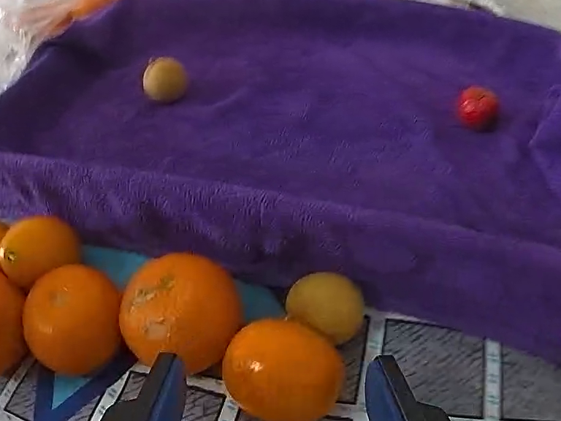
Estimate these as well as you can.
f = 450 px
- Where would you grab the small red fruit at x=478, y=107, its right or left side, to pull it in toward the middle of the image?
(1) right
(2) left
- (2)
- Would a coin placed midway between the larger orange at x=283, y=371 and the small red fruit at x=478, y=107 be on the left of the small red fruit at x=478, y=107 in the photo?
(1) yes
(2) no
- (1)
